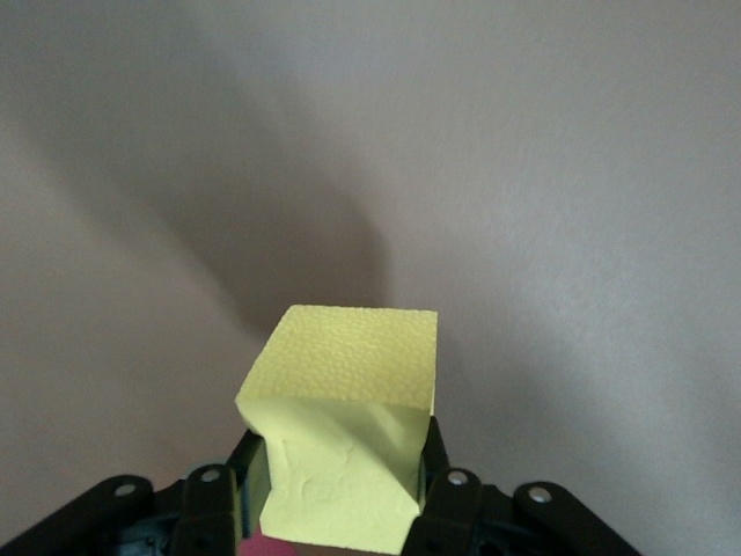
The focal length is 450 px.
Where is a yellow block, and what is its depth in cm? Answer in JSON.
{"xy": [338, 390], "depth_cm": 13.3}
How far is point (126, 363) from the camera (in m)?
0.252
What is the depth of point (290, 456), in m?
0.141
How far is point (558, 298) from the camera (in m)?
0.227
